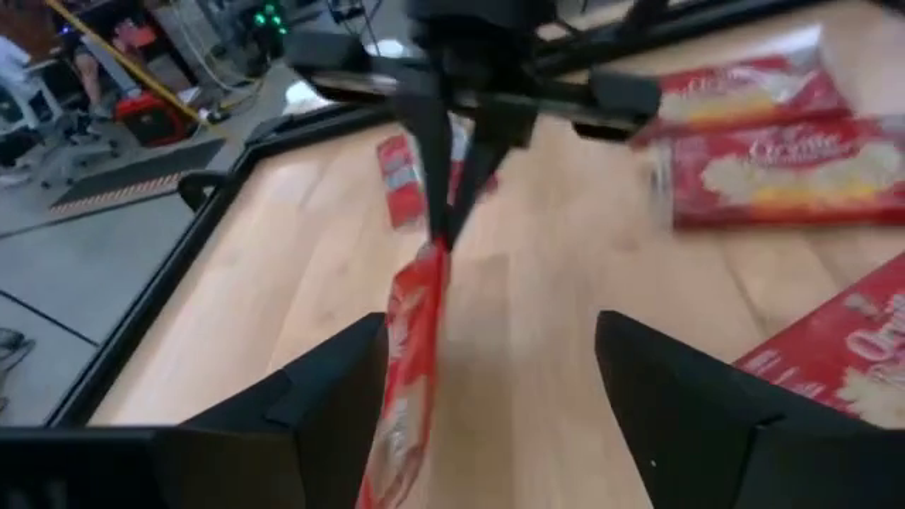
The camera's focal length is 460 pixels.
Determine the left-right offset of the bag at pixel (406, 355) from the fingertips.
A. right by 3 centimetres
B. left by 3 centimetres
B
In gripper-forward terms, how far away is the bag at pixel (406, 355) from the tips?
A. 14 centimetres
B. 28 centimetres
C. 7 centimetres
D. 55 centimetres
C
In this camera frame, is the bag at pixel (406, 355) above or below where the gripper is pointing, i.e. should it move up or down?
A. up
B. down
B
